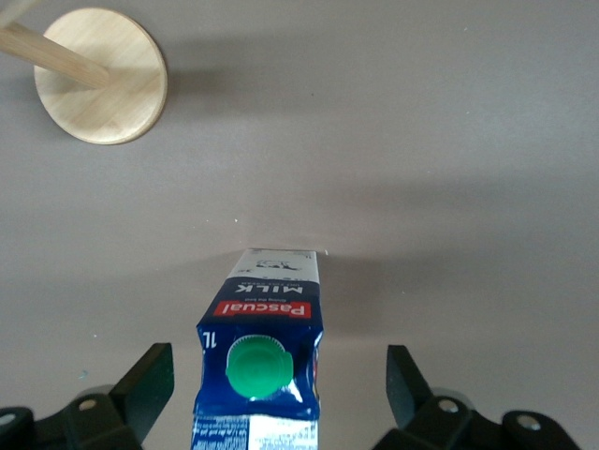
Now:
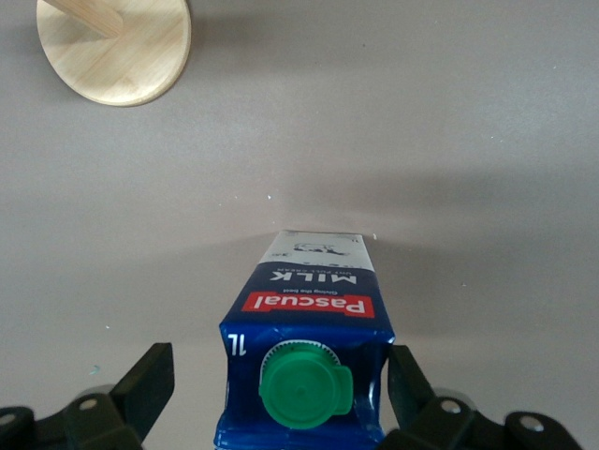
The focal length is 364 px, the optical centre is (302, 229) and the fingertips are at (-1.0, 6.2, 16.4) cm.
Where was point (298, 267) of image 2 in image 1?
[258, 281]
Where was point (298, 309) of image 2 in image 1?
[255, 313]
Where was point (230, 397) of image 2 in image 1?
[205, 377]
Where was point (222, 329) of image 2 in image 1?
[198, 329]
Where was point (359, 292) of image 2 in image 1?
[303, 299]
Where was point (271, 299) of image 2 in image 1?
[235, 306]
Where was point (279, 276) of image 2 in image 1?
[242, 288]
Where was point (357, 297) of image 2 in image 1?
[301, 303]
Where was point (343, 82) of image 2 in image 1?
[296, 124]
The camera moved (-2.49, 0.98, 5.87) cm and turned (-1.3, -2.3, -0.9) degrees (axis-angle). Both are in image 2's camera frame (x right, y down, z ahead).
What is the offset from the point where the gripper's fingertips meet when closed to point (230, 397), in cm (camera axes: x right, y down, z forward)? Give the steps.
In image 1: (205, 377)
Lens distortion: small
Without the rotation = (205, 377) rotated by (1.3, 2.3, 0.9) degrees = (219, 365)
Disparity in y = 365 - 397 = -32 px
Pixels from centre = 365 - 229 = 136 px
Depth = (focal length * move down - pixels from centre * move ahead) / disparity = (364 * 0.98 - 136 * 5.87) / (-32) = (356.72 - 798.32) / (-32) = -441.6 / (-32) = 13.8 cm
Right of the camera = (x - centre x) * depth / focal length = (230 - 302) * 13.8 / 364 = -2.7 cm
Down from the camera = (y - centre y) * depth / focal length = (397 - 229) * 13.8 / 364 = 6.4 cm
From the fingertips = (right, down, depth) - fingertips = (-2.7, 6.4, 13.8) - (-1.0, 6.2, 16.4) = (-1.7, 0.2, -2.6) cm
Would closing now pinch that exact spot? maybe
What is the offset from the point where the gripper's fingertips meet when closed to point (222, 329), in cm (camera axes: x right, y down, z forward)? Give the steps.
In image 1: (198, 329)
Lens distortion: small
Without the rotation = (198, 329) rotated by (1.3, 2.3, 0.9) degrees = (213, 318)
Disparity in y = 318 - 329 = -11 px
Pixels from centre = 318 - 229 = 89 px
Depth = (focal length * move down - pixels from centre * move ahead) / disparity = (364 * 0.98 - 89 * 5.87) / (-11) = (356.72 - 522.43) / (-11) = -165.71 / (-11) = 15.1 cm
Right of the camera = (x - centre x) * depth / focal length = (222 - 302) * 15.1 / 364 = -3.3 cm
Down from the camera = (y - centre y) * depth / focal length = (329 - 229) * 15.1 / 364 = 4.1 cm
From the fingertips = (right, down, depth) - fingertips = (-3.3, 4.1, 15.1) - (-1.0, 6.2, 16.4) = (-2.3, -2.1, -1.3) cm
Would closing now pinch that exact spot? no
